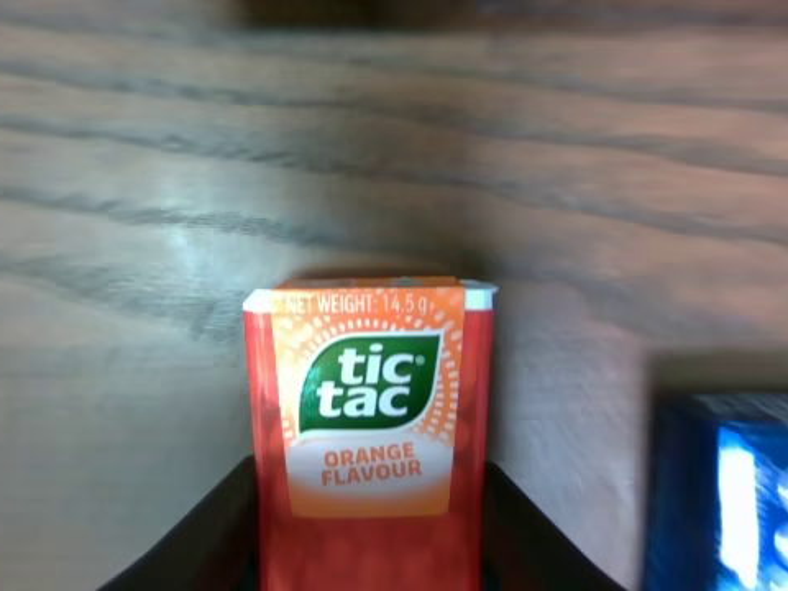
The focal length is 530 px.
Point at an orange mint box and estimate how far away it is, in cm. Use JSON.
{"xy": [368, 347], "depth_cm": 7.7}
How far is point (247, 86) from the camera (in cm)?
10.9
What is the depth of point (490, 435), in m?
0.119
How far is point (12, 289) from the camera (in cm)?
11.3
